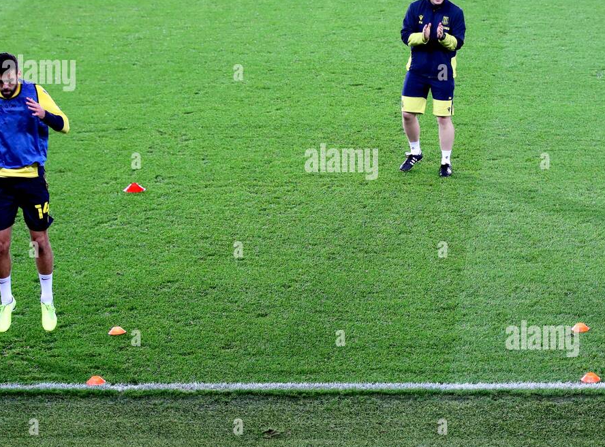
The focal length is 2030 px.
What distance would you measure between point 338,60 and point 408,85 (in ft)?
25.7

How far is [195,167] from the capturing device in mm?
23944

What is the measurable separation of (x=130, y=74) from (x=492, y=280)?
11.8 metres

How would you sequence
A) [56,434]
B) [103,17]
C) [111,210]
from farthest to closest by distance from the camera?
[103,17] > [111,210] > [56,434]

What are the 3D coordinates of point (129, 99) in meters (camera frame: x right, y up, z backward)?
(-2.39, 1.71, -27.94)

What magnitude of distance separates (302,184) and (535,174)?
2.72 meters

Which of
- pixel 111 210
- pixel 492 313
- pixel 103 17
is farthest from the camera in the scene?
pixel 103 17

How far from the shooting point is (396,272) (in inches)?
755

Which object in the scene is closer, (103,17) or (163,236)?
(163,236)

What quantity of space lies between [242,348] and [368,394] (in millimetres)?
1682

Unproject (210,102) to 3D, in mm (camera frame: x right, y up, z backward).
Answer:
(-1264, 1656, -27742)

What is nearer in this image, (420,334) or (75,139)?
(420,334)

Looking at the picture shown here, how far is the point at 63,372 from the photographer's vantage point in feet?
53.3

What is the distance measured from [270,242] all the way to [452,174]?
3.64 metres

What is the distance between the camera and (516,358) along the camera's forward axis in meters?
16.5

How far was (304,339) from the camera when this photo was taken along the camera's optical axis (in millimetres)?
17097

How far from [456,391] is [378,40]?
17099 millimetres

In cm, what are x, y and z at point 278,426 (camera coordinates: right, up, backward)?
(-17, -149, -1490)

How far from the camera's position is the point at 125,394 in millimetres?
15620

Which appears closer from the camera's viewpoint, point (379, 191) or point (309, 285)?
point (309, 285)

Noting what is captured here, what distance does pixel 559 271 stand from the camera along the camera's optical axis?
753 inches

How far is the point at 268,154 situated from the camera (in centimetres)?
2466

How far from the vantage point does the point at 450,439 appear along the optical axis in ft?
47.6
